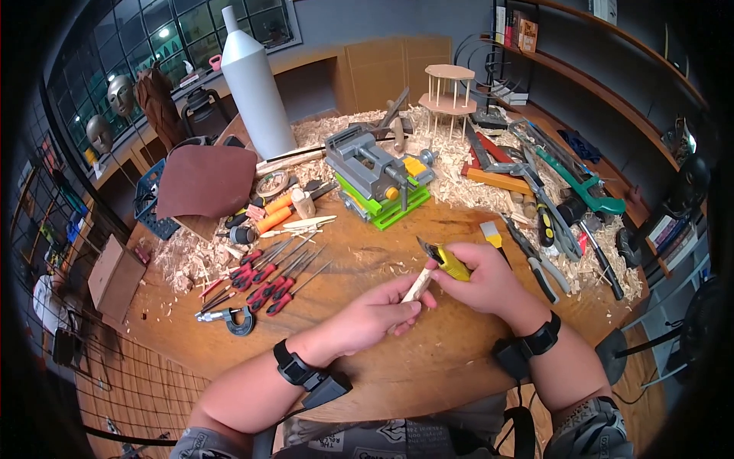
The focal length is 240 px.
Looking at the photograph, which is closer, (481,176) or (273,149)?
(481,176)

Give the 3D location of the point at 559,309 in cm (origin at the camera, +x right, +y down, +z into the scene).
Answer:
(32.0, 14.5, 27.0)

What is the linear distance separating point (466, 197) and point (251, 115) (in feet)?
1.71

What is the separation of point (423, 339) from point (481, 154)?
414 millimetres

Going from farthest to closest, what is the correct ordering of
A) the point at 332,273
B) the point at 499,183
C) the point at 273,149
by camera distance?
1. the point at 273,149
2. the point at 499,183
3. the point at 332,273

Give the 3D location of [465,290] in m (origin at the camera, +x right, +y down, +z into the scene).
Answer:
(0.114, 0.079, 0.245)

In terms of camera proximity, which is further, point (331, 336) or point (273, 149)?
point (273, 149)

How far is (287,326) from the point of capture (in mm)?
337

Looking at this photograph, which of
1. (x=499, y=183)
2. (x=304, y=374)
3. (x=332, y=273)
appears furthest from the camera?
(x=499, y=183)

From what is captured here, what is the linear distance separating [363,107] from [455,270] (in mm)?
1910

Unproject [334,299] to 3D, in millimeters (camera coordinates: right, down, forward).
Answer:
(-50, 124, 362)

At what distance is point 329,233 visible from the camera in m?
0.44

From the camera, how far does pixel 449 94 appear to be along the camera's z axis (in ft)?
1.79

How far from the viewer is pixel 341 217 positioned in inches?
18.25

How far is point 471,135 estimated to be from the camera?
0.56 meters

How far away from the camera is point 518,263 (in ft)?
1.15

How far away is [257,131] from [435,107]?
0.43 m

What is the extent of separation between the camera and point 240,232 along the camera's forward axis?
421 mm

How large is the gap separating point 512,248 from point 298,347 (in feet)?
1.26

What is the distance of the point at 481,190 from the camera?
45.9 cm

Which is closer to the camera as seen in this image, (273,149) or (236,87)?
(236,87)

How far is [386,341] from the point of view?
0.31m

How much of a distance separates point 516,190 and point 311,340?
0.47 metres
